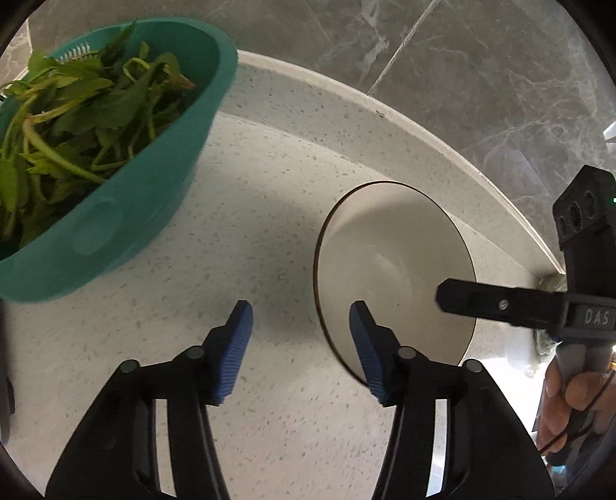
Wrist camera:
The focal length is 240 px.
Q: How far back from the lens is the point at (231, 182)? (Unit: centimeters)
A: 15.9 centimeters
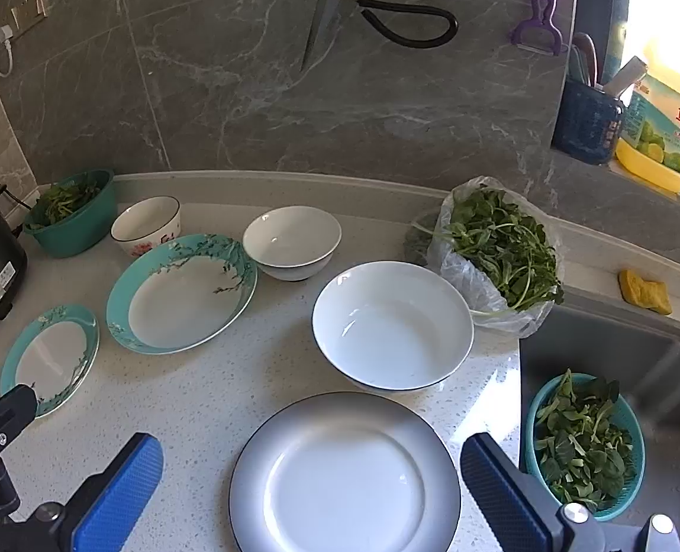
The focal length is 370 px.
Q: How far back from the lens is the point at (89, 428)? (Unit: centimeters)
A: 29.6 centimeters
